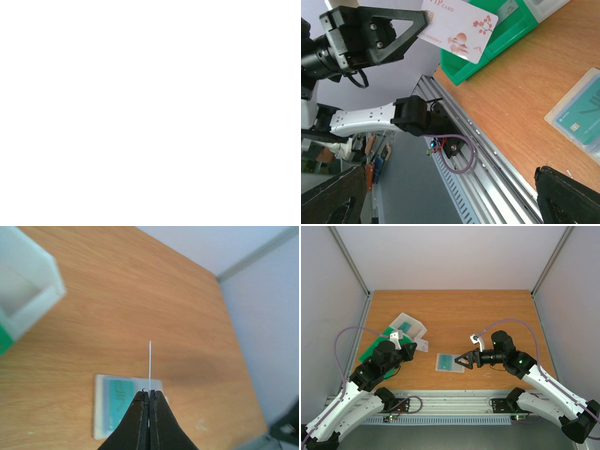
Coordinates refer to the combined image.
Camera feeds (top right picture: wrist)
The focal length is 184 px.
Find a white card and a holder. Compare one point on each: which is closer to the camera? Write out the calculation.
White card: pixel (460, 28), depth ~ 20.2 cm
Holder: pixel (581, 117), depth ~ 26.0 cm
Depths: 20.2 < 26.0
Answer: white card
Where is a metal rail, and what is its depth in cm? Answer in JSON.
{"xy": [488, 154], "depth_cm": 39.3}
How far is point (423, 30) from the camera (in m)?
0.212
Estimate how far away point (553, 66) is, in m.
0.328
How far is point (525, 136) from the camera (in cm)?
33.3
